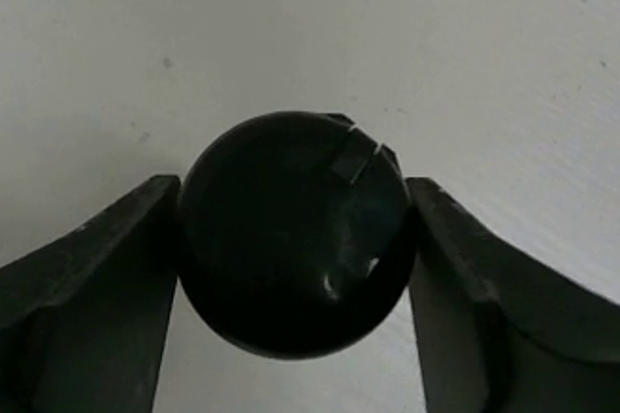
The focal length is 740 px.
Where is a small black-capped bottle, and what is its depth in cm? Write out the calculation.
Pixel: (293, 268)
Edge pixels: (297, 112), (297, 359)
Size in the image = 359 − 112 = 247 px
Actual size ≈ 4.2 cm
Distance from the camera = focal length × actual size ÷ size in the image = 740 × 4.2 ÷ 247 = 12.6 cm
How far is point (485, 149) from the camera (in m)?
0.239
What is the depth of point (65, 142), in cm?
22.0
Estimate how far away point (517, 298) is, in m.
0.083
